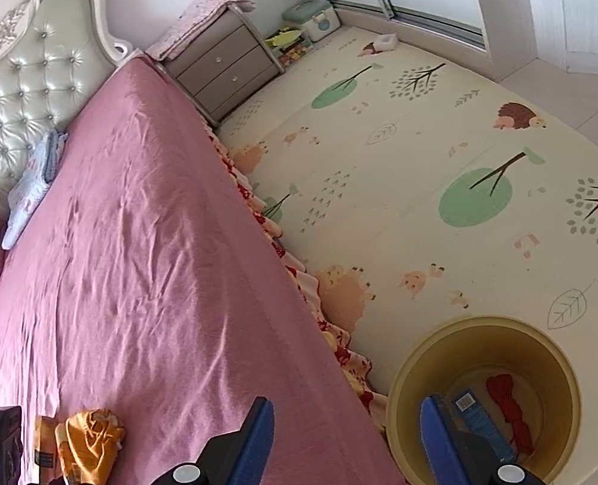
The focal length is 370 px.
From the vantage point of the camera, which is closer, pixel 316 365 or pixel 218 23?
pixel 316 365

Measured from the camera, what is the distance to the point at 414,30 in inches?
47.91

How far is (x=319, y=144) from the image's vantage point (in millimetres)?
1239

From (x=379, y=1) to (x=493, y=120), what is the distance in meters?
0.78

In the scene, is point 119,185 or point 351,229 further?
point 351,229

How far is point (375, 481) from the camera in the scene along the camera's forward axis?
327 millimetres

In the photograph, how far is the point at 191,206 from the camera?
0.56 m

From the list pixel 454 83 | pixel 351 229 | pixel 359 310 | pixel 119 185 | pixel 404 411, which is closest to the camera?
pixel 404 411

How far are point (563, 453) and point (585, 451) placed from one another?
0.29 metres

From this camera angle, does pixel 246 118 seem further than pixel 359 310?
Yes

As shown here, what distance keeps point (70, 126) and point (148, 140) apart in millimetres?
1170

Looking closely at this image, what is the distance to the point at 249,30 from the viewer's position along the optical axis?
1.46m

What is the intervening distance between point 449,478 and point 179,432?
336 mm

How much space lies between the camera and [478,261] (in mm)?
770

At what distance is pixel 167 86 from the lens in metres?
1.28

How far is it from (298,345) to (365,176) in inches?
27.95

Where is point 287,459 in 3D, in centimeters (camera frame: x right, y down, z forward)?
(-1.4, 18.6, 27.9)

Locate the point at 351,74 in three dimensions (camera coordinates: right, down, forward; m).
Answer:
(0.190, -0.697, 1.385)

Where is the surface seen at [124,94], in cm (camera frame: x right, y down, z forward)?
(-62.3, -54.7, 113.2)

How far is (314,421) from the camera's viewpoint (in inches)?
13.40

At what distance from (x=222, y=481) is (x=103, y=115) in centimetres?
144.5

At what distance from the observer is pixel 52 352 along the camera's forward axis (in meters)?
0.58

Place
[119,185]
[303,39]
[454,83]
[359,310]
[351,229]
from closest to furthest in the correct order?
[119,185] < [359,310] < [351,229] < [454,83] < [303,39]
